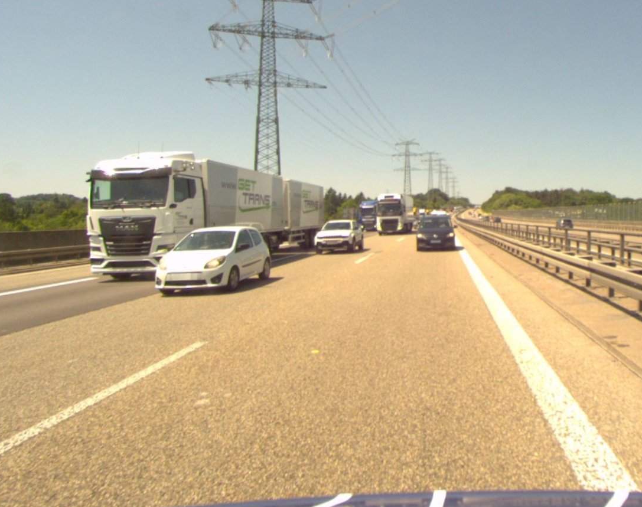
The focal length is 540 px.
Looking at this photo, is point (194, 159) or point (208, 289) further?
point (194, 159)

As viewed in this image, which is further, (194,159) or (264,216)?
(264,216)

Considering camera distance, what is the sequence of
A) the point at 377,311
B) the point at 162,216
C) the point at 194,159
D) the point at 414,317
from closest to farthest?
the point at 414,317
the point at 377,311
the point at 162,216
the point at 194,159

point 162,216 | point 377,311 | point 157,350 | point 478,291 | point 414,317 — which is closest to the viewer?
point 157,350

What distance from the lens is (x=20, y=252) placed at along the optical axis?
79.3 ft

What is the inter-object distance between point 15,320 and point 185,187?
652 centimetres

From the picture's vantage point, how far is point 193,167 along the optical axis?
17.5 m

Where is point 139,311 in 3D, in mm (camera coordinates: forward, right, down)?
(11739, -3362, 1112)

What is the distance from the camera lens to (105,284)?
680 inches

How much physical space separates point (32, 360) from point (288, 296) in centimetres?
530

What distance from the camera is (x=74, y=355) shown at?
799cm

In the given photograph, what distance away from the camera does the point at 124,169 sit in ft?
56.8

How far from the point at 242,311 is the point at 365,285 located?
12.2 feet

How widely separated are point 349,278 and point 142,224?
5849 mm

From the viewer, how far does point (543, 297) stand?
30.6 feet

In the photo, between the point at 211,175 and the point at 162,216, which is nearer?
the point at 162,216

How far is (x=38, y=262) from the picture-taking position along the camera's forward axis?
25041mm

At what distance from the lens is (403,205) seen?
49805 millimetres

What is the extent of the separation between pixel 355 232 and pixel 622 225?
171 feet

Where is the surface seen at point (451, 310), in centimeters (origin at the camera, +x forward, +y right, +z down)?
(911, 231, 98)

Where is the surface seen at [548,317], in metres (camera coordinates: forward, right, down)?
(7.87, 3.57, 1.01)

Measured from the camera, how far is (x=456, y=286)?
12017 millimetres

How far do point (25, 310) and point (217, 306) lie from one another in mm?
4035
